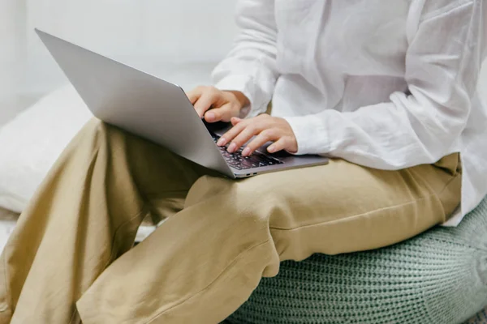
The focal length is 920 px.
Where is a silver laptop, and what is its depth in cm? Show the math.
Location: (157, 112)
Edge pixels: (36, 31), (325, 163)
Size in the image = sqrt((325 - 36)**2 + (163 - 31)**2) = 318 px
Physical size ~ 44.0 cm
Depth = focal length * physical size / size in the image = 920 * 44.0 / 318 = 127.3 cm
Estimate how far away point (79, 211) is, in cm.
135.1
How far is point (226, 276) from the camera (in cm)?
129.1
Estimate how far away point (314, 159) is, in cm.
138.8
